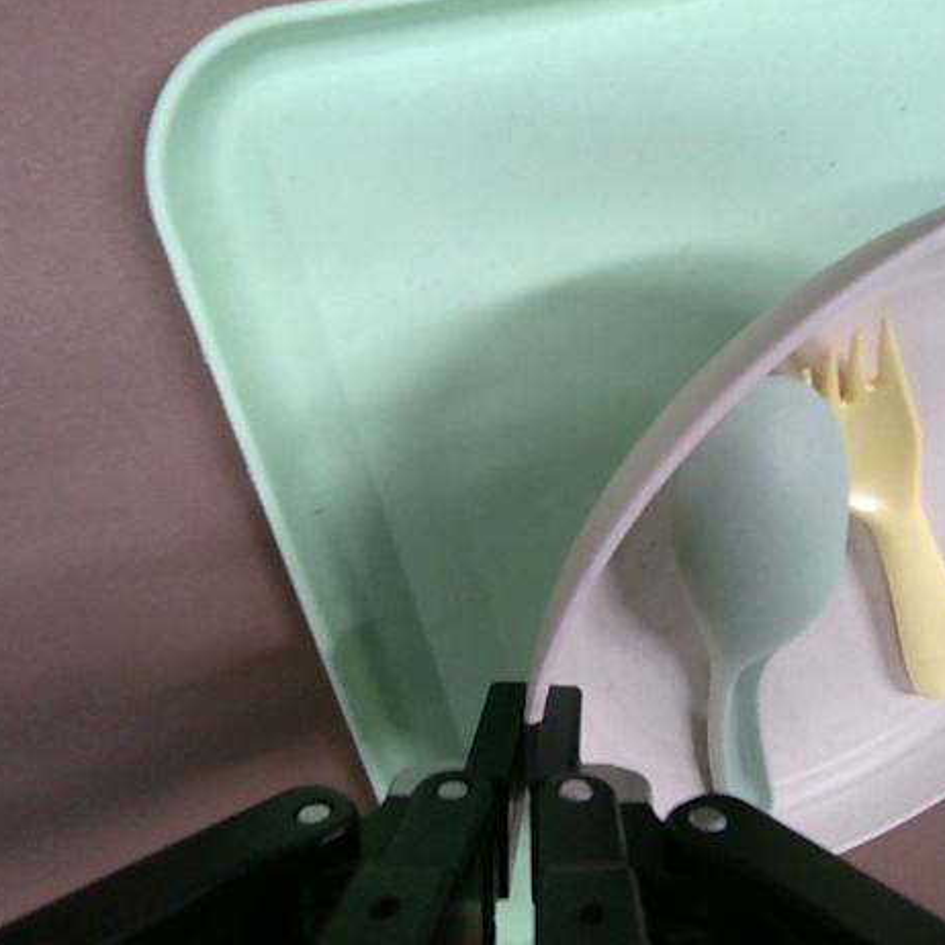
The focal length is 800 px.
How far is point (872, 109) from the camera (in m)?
0.21
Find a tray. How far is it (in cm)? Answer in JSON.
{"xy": [469, 213], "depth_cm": 18.0}
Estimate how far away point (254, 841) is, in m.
0.10
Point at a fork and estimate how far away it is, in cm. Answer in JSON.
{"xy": [874, 408], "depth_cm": 16.6}
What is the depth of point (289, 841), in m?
0.10
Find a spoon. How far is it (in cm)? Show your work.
Pixel: (761, 493)
Edge pixels: (688, 593), (831, 593)
Size in pixels = 831 − 688 = 143 px
Real size ≈ 2.8 cm
Distance = focal length × real size / size in pixels = 800 × 2.8 / 143 = 15.7 cm
